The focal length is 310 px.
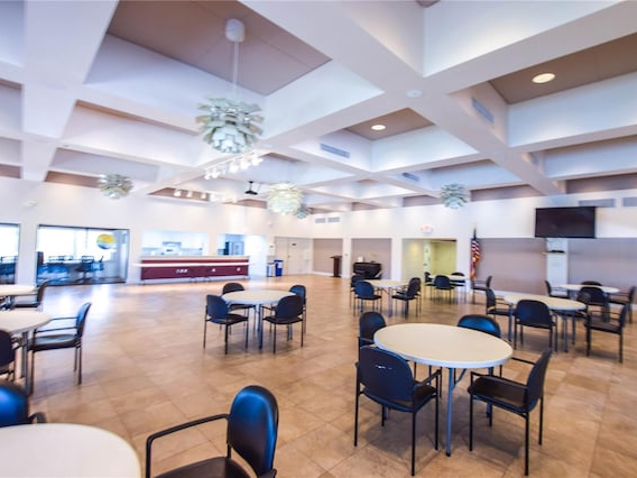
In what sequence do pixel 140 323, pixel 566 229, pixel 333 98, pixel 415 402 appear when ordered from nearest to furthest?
pixel 415 402
pixel 333 98
pixel 140 323
pixel 566 229

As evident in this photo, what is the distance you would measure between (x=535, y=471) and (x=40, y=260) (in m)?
14.4

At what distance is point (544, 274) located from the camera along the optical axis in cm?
963

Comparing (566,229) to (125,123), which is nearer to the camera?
(125,123)

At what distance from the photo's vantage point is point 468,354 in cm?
244

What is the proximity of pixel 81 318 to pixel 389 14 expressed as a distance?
15.5 feet

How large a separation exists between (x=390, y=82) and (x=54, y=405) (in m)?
4.85

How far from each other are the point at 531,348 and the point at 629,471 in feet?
9.93

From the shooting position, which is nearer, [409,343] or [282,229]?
[409,343]

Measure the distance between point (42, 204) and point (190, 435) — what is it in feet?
38.4

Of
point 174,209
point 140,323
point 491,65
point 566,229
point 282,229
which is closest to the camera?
point 491,65

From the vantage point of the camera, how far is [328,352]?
4780 mm

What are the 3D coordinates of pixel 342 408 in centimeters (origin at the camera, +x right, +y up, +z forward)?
(26, -174, 314)

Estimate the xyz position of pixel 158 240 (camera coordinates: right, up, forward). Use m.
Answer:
(-7.11, -0.07, 14.07)

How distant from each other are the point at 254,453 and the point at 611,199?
11.4m

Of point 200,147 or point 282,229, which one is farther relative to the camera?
point 282,229

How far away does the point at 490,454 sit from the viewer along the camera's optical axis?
2.42 m

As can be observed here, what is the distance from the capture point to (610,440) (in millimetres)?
2601

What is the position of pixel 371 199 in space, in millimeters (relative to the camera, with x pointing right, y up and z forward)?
(2092, 1545, 11753)

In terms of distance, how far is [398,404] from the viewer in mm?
2299

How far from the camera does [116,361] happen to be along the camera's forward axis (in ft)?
14.4

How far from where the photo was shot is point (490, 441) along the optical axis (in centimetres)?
259

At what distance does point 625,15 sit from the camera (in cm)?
223
